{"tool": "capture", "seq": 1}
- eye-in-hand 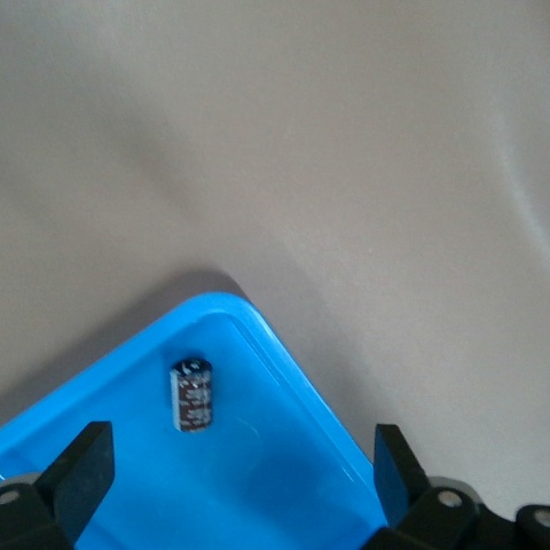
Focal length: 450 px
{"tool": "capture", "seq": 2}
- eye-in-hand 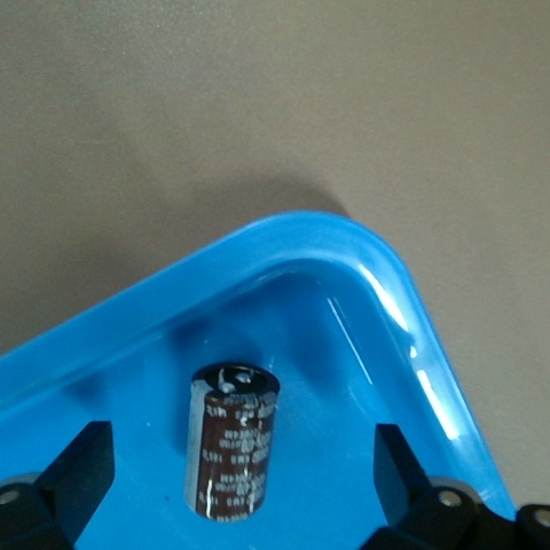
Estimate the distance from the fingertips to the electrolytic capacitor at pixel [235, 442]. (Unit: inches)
1.0 inches
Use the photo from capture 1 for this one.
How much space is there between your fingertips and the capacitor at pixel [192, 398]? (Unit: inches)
6.2 inches
